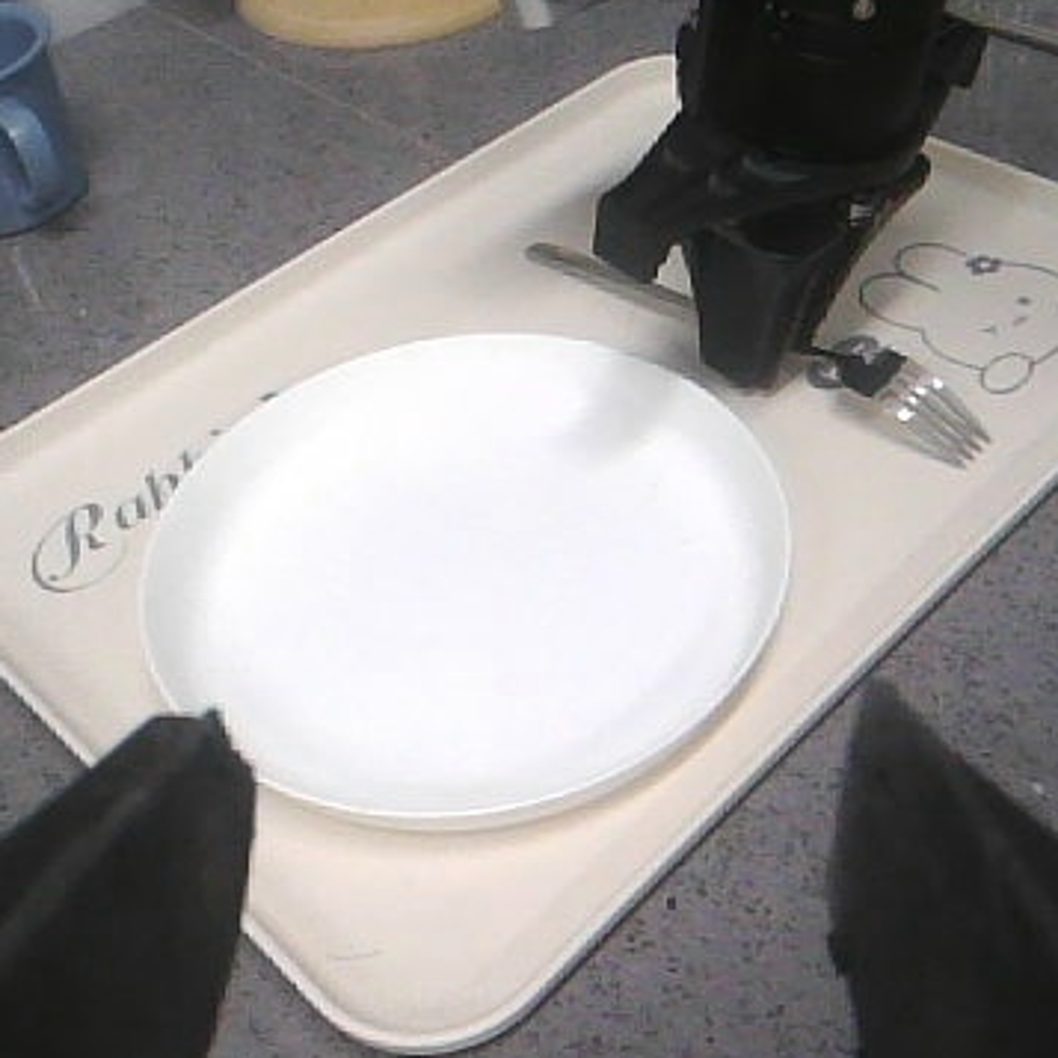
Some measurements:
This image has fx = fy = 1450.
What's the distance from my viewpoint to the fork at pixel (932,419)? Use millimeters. The fork at pixel (932,419) sits about 456 millimeters away.
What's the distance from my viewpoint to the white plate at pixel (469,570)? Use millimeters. The white plate at pixel (469,570) sits about 426 millimeters away.
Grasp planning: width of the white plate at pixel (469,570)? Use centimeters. About 18.3 centimeters across.
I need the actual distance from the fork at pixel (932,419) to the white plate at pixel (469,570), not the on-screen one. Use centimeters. Roughly 15.3 centimeters.
